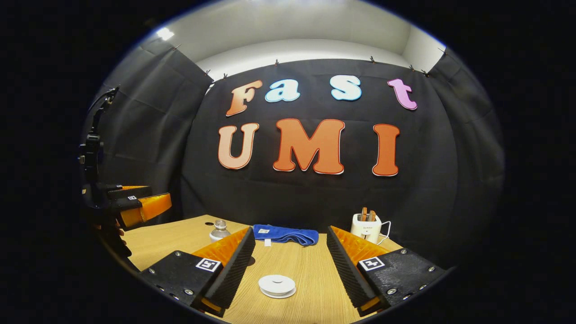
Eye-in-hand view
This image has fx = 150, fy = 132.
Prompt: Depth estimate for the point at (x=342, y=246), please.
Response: 9.5 centimeters

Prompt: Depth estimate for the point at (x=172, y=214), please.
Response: 74.2 centimeters

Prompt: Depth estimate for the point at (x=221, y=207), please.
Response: 83.9 centimeters

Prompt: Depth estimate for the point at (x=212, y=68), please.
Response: 130.8 centimeters

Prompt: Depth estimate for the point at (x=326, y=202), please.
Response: 71.5 centimeters

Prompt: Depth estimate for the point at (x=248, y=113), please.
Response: 91.9 centimeters

